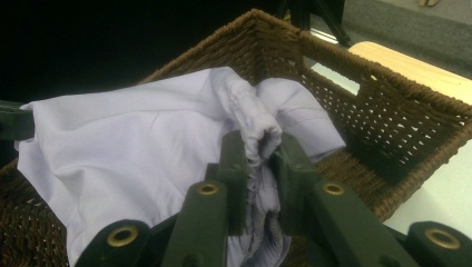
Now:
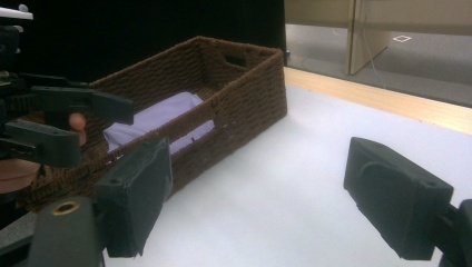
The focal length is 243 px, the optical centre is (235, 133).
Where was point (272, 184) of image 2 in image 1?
out of view
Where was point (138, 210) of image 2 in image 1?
on the gripper
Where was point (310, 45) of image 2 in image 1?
out of view
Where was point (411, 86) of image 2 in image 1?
out of view
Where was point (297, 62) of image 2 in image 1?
out of view
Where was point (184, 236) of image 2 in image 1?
out of view
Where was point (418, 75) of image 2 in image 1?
out of view
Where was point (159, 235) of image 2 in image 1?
out of view
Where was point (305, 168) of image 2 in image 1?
out of view
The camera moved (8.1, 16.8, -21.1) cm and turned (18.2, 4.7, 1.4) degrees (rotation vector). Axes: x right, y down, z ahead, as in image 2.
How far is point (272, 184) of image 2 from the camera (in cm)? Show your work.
Same point in image 1: out of view, so can't triangulate
Estimated depth ≈ 33.9 cm
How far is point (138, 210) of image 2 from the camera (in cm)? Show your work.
Same point in image 1: it moves with the camera, so can't triangulate
Estimated depth ≈ 5.9 cm
